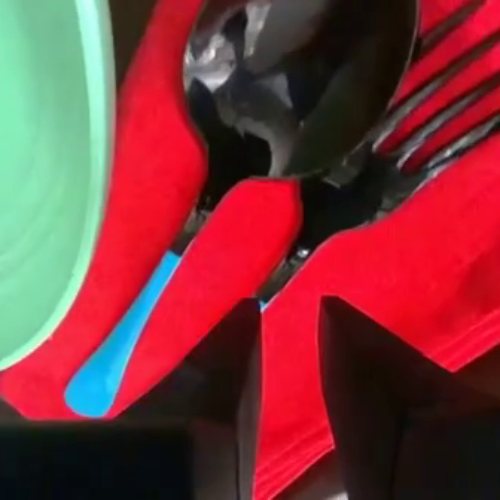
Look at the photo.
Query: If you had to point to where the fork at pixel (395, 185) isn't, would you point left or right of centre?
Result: left
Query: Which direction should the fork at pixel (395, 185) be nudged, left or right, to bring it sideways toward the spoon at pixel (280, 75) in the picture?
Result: left
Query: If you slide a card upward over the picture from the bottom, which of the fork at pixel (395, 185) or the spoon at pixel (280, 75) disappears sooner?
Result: the fork
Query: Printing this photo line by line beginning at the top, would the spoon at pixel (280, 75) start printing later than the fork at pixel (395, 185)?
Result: no
